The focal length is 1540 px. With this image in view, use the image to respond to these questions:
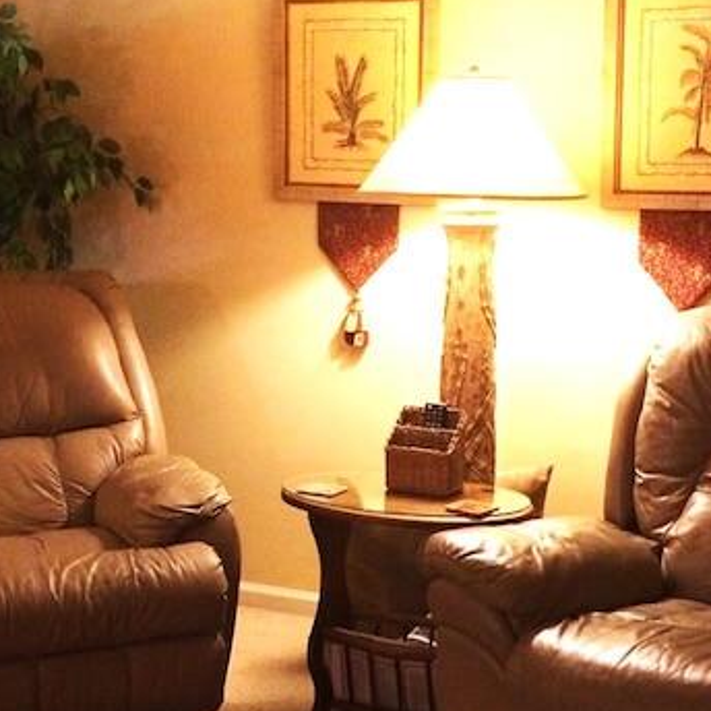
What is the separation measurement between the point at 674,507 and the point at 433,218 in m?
1.11

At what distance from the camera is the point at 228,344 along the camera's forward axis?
4358mm

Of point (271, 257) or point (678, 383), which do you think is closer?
point (678, 383)

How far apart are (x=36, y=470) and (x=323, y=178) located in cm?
110

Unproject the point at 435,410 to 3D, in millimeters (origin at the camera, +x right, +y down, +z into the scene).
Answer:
(181, 124, 3502)

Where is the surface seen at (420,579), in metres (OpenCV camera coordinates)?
(0.15, 0.52, 3.59)

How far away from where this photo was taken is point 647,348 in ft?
11.1

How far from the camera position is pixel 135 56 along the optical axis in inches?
174

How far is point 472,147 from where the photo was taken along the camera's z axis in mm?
3390

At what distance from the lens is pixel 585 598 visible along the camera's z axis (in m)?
2.97

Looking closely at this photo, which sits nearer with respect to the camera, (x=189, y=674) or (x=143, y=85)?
(x=189, y=674)

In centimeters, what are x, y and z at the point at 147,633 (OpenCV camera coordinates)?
(-43, 58, 320)

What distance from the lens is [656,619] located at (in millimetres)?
2947

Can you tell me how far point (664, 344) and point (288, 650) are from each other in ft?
4.39

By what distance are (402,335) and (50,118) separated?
1256 millimetres

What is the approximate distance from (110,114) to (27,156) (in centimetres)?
34

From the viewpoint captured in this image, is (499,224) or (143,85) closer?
(499,224)

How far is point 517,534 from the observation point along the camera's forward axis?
2968mm

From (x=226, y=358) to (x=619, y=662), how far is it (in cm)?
197

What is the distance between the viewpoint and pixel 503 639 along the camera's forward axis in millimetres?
2844

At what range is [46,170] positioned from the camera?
4.23 meters
